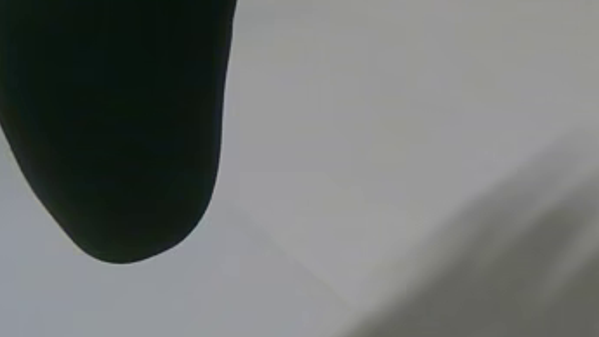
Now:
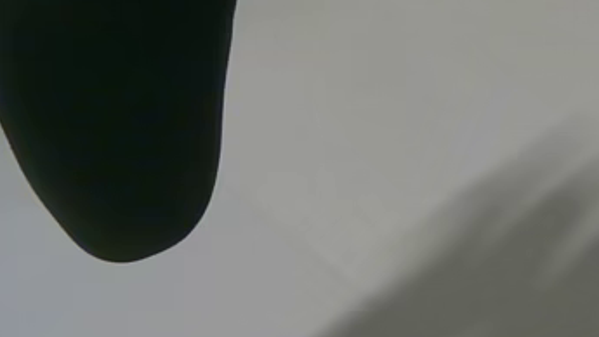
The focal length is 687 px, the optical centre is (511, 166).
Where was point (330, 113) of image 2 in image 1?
[328, 130]
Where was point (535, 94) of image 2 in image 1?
[530, 110]
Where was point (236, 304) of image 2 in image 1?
[236, 323]
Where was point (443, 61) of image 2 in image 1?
[439, 77]
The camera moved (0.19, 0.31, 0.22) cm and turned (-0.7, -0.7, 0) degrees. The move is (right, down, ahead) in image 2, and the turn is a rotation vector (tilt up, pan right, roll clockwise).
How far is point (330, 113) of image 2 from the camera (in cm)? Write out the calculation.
In image 1: (328, 130)
Lens distortion: small
With the camera's turn undone = (328, 130) rotated by (0.7, 0.7, 0) degrees = (337, 122)
Disparity in y = 122 − 113 = 9 px, too small to triangulate
Estimated depth ≈ 26.8 cm
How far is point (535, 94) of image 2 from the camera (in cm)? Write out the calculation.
In image 1: (530, 110)
Lens distortion: small
With the camera's turn undone = (530, 110) rotated by (0.7, 0.7, 0) degrees = (538, 102)
Disparity in y = 102 − 94 = 8 px, too small to triangulate
Estimated depth ≈ 32.0 cm
